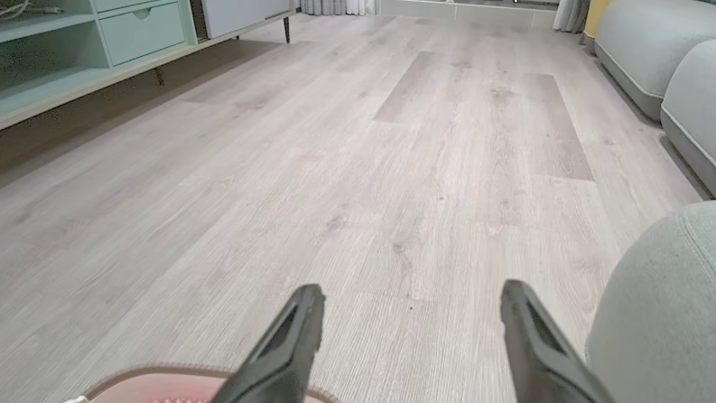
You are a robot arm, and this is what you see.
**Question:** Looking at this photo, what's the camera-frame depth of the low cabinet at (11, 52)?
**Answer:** Roughly 161.2 cm.

